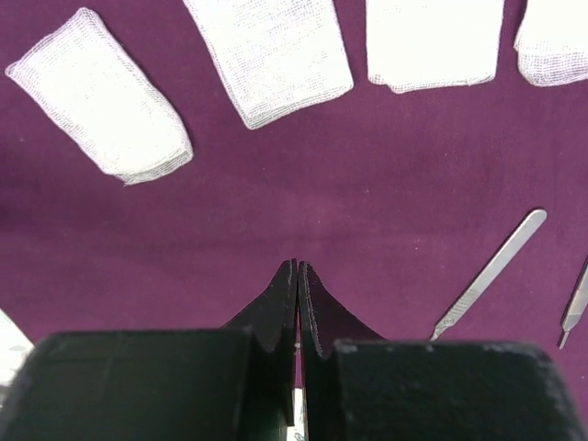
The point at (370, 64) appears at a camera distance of 14.0 cm.
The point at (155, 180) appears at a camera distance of 17.8 cm.
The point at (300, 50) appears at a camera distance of 13.9 cm.
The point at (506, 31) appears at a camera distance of 13.1 cm.
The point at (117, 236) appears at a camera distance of 20.1 cm.
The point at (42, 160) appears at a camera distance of 17.5 cm.
